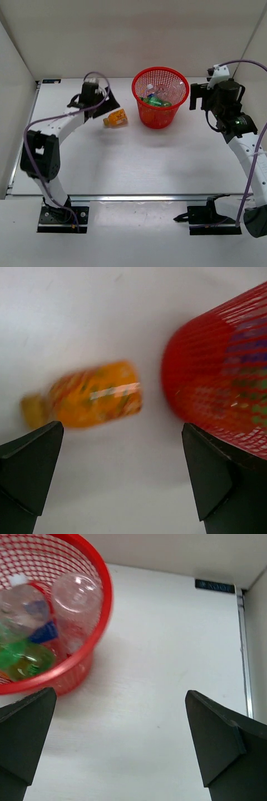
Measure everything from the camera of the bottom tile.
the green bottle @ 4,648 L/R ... left
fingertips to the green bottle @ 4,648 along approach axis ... 112 mm
